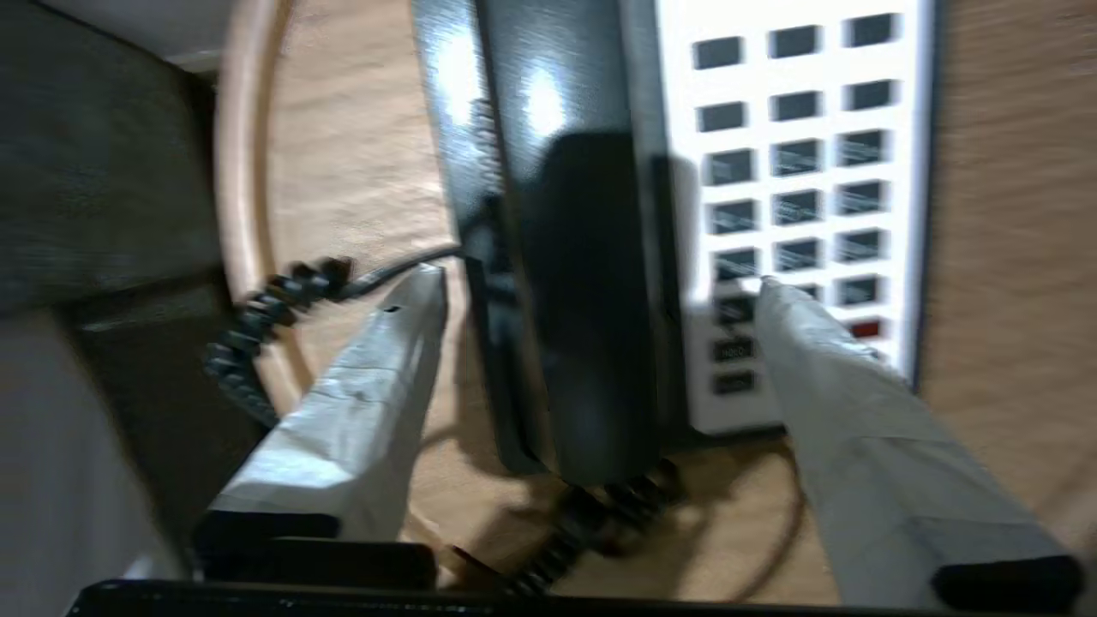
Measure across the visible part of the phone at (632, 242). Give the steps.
Real span ~ 16.4 cm
Edges: (462, 242), (926, 242)
Span in the image = 926 - 462 = 464 px
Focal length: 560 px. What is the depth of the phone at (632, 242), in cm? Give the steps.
Distance = focal length * real span / span in the image = 560 * 16.4 / 464 = 19.8 cm
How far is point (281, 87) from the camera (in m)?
0.21
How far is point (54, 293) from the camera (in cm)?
44.1
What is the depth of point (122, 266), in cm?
50.7
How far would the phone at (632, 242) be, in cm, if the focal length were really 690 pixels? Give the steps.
Distance = focal length * real span / span in the image = 690 * 16.4 / 464 = 24.4 cm
